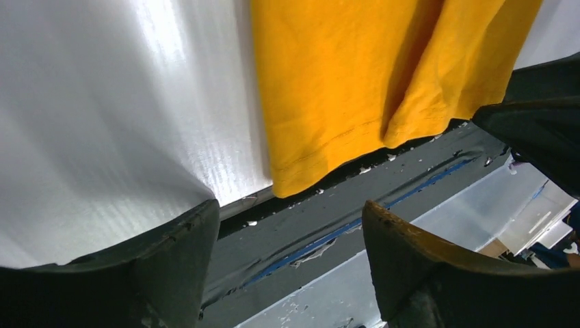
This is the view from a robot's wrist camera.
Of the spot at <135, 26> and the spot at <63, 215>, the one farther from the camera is the spot at <63, 215>.
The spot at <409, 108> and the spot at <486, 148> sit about 0.208 m from each other.
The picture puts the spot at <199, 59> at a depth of 0.104 m.
